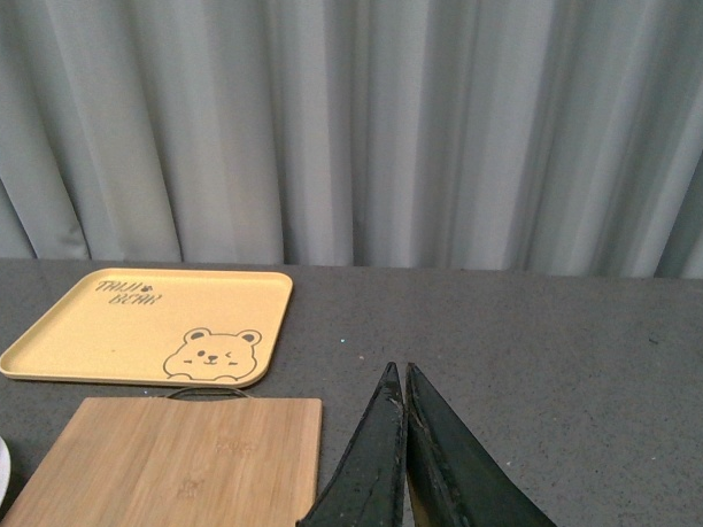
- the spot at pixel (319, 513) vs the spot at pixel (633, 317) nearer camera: The spot at pixel (319, 513).
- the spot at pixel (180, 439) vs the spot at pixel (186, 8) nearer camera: The spot at pixel (180, 439).
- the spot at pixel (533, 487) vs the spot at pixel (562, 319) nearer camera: The spot at pixel (533, 487).
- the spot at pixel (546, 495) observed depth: 38.2 cm.
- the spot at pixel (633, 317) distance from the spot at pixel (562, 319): 9.9 cm.
